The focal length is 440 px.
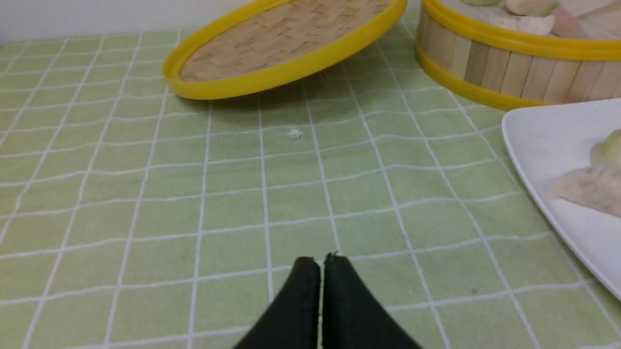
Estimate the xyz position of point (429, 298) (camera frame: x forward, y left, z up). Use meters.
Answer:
(0.265, -0.070, -0.072)

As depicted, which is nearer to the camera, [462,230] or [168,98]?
[462,230]

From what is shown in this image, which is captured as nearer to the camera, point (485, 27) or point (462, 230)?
point (462, 230)

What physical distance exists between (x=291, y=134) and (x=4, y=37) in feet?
1.424

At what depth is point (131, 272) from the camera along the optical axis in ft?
0.934

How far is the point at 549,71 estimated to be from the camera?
367 millimetres

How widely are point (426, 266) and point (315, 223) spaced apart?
3.18 inches

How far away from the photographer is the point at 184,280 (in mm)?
279

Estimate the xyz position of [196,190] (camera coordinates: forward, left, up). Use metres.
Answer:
(0.340, 0.090, -0.008)

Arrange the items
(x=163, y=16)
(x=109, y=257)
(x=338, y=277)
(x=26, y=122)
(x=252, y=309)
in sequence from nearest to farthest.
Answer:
(x=338, y=277), (x=252, y=309), (x=109, y=257), (x=26, y=122), (x=163, y=16)

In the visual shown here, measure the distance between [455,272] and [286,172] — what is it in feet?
0.489

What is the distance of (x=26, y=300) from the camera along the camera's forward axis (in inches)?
10.65

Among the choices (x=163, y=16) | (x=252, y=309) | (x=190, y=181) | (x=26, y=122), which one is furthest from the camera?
(x=163, y=16)

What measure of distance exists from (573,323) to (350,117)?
0.238 meters

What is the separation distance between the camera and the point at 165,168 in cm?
35.9

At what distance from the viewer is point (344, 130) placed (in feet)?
1.282

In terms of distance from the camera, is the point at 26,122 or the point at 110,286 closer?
the point at 110,286

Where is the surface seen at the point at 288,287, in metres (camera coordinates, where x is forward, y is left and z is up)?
(0.095, 0.005, -0.024)

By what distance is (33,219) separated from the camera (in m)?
0.321

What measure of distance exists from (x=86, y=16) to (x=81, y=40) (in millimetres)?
35

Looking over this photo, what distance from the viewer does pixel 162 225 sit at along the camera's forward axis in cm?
31.3

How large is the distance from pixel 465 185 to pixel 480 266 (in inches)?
3.04

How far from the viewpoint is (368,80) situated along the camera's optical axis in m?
0.452
